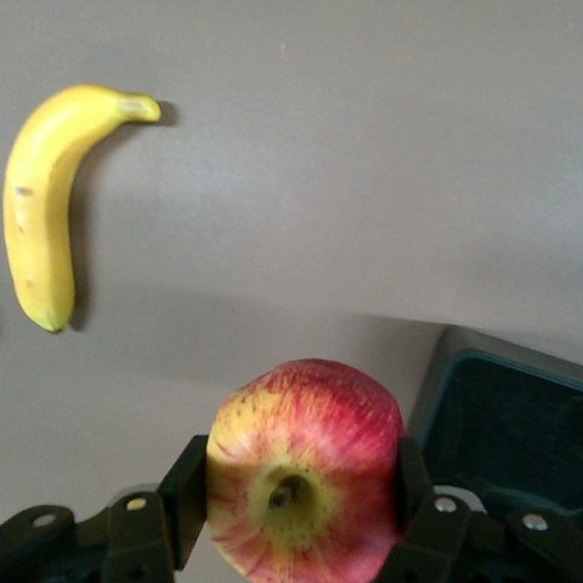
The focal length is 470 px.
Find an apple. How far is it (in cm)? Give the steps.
Pixel: (306, 462)
Edges: (207, 471), (395, 471)
Apparent size = 395 - 207 = 188 px
Actual size ≈ 5.6 cm
Distance from the camera = focal length * actual size / apparent size = 470 * 5.6 / 188 = 14.0 cm
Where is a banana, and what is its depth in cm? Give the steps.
Pixel: (39, 207)
Edges: (15, 291), (106, 88)
Apparent size = sqrt((106 - 15)^2 + (291 - 88)^2) = 222 px
Actual size ≈ 16.1 cm
Distance from the camera = focal length * actual size / apparent size = 470 * 16.1 / 222 = 34.1 cm
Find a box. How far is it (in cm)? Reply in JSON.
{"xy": [548, 451], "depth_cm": 33.7}
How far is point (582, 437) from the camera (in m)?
0.332
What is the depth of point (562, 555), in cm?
9.3
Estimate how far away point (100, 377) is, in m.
0.382
